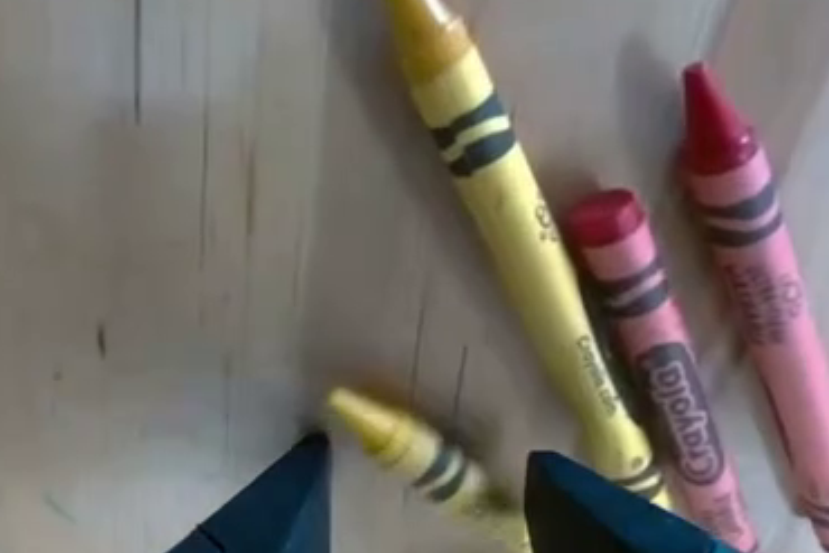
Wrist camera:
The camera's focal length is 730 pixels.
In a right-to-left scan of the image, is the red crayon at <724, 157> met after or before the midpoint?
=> before
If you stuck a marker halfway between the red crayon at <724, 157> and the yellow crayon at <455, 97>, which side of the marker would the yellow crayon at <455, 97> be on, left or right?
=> left
